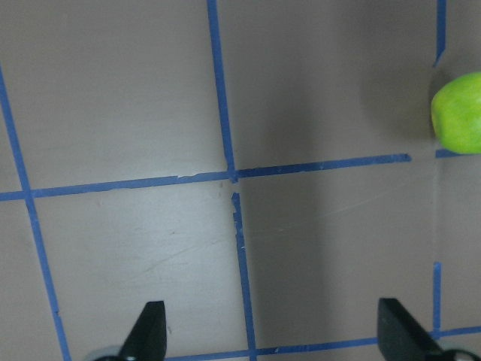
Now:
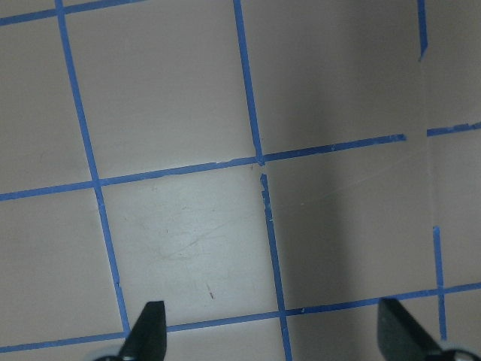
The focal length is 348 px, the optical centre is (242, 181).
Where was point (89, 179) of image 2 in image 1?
[19, 189]
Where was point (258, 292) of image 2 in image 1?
[224, 328]
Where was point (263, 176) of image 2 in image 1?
[235, 195]
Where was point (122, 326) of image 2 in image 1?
[62, 359]
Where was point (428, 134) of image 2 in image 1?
[437, 155]
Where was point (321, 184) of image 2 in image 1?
[305, 208]
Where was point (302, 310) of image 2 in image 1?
[276, 349]
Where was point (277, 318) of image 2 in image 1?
[246, 357]
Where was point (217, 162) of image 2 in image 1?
[179, 176]
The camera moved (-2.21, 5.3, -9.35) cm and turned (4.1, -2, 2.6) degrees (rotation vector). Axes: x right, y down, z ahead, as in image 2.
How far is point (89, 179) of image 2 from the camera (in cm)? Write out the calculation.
In image 1: (19, 189)
Lens distortion: small
Corrected for the turn = (19, 189) rotated by (-4.1, 2, -2.6) degrees = (36, 223)
Disparity in x = 36 − 89 = -53 px
Pixels from centre = 36 − 242 = -206 px
Depth = (focal length × move right − pixels from centre × move ahead) / disparity = (348 × (-2.21) − (-206) × (-9.35)) / (-53) = (-769.08 − 1926.1) / (-53) = -2695.18 / (-53) = 50.9 cm
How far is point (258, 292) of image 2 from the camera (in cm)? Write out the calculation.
In image 1: (224, 328)
Lens distortion: small
Corrected for the turn = (224, 328) rotated by (-4.1, 2, -2.6) degrees = (243, 359)
Disparity in y = 359 − 292 = 67 px
Pixels from centre = 359 − 181 = 178 px
Depth = (focal length × move down − pixels from centre × move ahead) / disparity = (348 × 5.3 − 178 × (-9.35)) / 67 = (1844.4 − (-1664.3)) / 67 = 3508.7 / 67 = 52.4 cm
